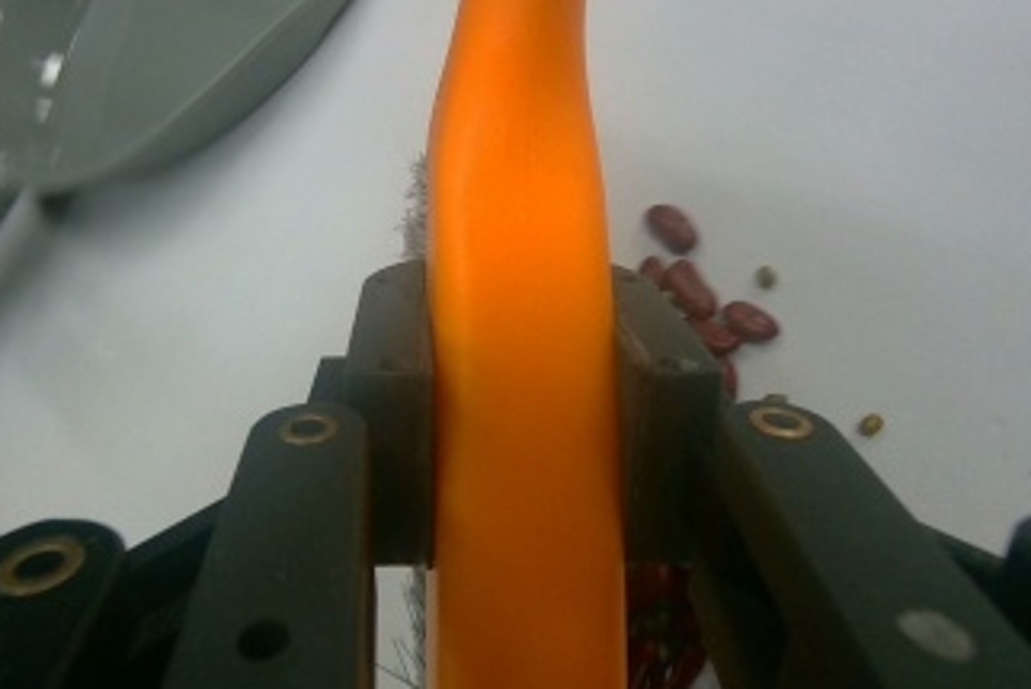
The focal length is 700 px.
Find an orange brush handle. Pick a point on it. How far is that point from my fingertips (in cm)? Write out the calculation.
Where the fingertips would meet: at (505, 367), depth ≈ 11.2 cm
Orange brush handle: at (529, 581), depth ≈ 7.3 cm
Forward = object depth - fingertip depth = 7.3 - 11.2 = -3.9 cm
Right of the fingertips ≈ -0.1 cm
Down from the fingertips ≈ 2.0 cm
Distance = √(forward² + right² + down²) = √((-3.9)² + (-0.1)² + 2.0²) = 4.4 cm
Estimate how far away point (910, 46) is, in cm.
17.1
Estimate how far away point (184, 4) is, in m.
0.302
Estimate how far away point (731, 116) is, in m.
0.185
